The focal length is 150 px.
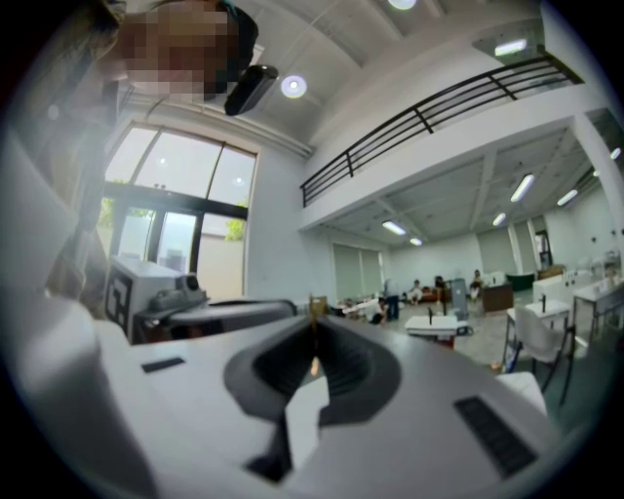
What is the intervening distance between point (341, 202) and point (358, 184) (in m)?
0.44

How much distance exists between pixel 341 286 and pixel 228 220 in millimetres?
3774

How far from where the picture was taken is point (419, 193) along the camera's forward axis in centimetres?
249.8

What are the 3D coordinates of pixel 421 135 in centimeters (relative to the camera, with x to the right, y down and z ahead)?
(167.1, -175.7, 171.6)

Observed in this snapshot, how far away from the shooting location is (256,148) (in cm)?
344.0

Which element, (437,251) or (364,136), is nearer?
(364,136)

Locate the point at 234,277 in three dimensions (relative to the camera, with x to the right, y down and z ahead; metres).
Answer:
(-1.731, 0.664, 2.802)

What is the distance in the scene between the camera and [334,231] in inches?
182.95

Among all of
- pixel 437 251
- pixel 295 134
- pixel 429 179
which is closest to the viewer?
pixel 429 179

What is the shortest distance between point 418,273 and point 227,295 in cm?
715.2

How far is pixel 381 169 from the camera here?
202.5cm

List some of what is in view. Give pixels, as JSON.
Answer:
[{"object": "golden handle", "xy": [318, 308]}]

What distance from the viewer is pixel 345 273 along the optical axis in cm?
491.2

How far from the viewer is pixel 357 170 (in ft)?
8.85

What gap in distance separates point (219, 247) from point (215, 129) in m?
2.98

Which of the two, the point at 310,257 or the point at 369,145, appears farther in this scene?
the point at 310,257

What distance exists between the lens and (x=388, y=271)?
6.55 meters

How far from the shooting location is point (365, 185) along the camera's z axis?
2253mm
